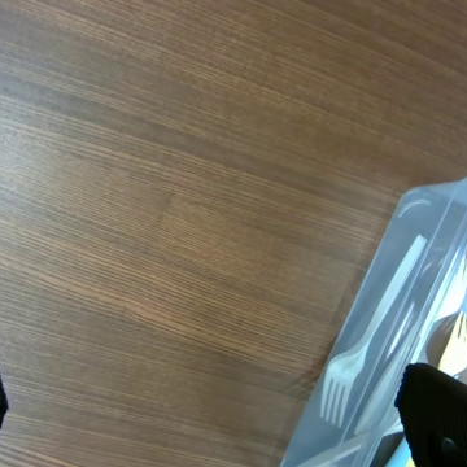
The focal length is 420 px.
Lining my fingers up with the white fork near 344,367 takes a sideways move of 11.4 cm to the right.
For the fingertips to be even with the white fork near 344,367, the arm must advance 19.2 cm.
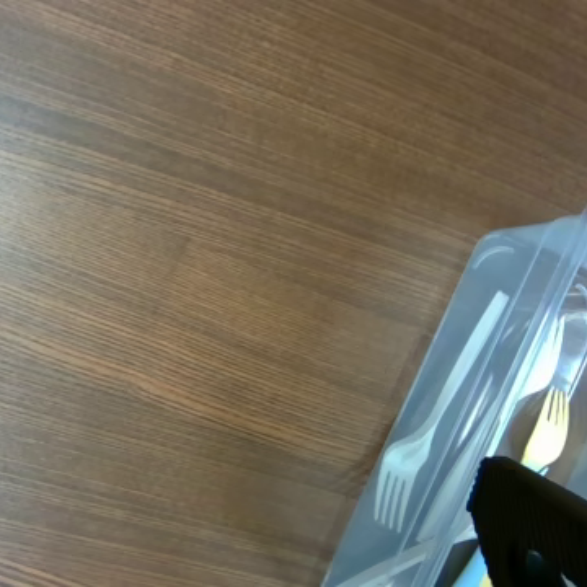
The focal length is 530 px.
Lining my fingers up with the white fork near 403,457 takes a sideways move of 11.4 cm to the right.
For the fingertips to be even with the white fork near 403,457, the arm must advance 19.4 cm.
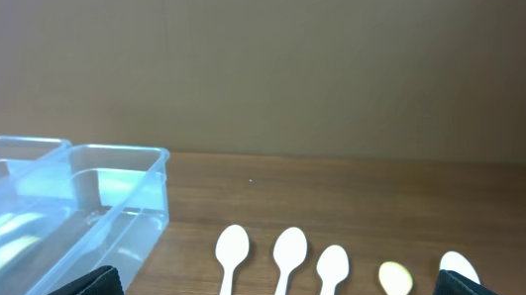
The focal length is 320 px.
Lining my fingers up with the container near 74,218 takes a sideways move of 27.5 cm to the left.
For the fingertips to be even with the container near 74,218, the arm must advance 28.8 cm.
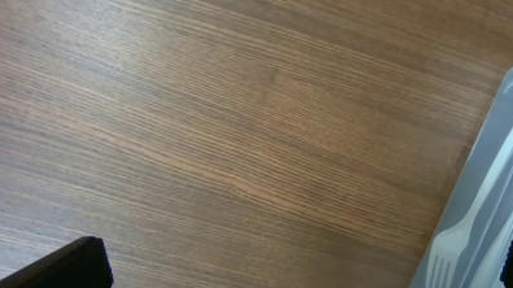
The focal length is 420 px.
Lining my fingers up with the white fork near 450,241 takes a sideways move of 11.4 cm to the right.
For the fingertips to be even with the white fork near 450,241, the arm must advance 19.3 cm.
